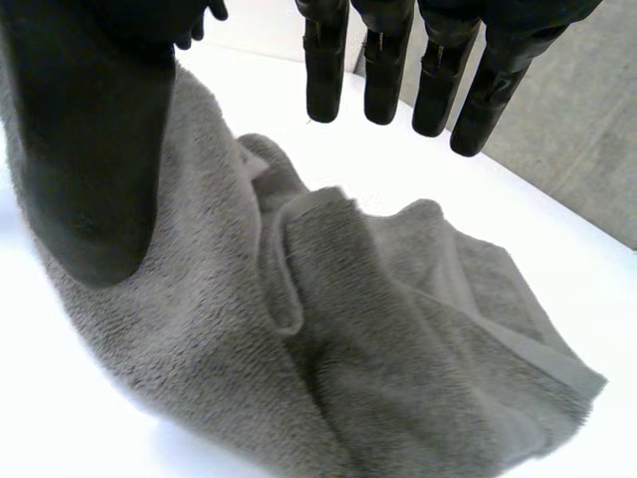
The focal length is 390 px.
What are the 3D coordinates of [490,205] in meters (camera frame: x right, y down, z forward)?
(0.254, -0.044, 0.568)

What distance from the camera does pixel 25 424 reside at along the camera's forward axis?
0.250 metres

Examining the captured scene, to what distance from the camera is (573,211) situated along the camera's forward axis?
2.027 ft

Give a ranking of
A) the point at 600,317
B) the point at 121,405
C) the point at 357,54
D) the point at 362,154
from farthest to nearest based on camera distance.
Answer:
1. the point at 357,54
2. the point at 362,154
3. the point at 600,317
4. the point at 121,405

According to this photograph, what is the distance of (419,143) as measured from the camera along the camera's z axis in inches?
26.91

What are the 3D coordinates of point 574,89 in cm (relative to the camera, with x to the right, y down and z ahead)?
(40.4, -22.8, 60.3)

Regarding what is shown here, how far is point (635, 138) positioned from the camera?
54.9 centimetres

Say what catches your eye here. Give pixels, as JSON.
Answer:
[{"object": "towel", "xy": [379, 349]}]

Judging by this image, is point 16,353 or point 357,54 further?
point 357,54

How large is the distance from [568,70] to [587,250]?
290mm

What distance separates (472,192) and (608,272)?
0.657 feet

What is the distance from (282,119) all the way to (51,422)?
0.495m

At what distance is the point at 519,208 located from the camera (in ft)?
1.901

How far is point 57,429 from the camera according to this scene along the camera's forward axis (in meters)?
0.249

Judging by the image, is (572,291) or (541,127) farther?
(541,127)

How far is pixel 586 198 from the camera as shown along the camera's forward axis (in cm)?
60.4

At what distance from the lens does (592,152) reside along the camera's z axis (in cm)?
59.2

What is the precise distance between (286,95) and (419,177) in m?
0.282
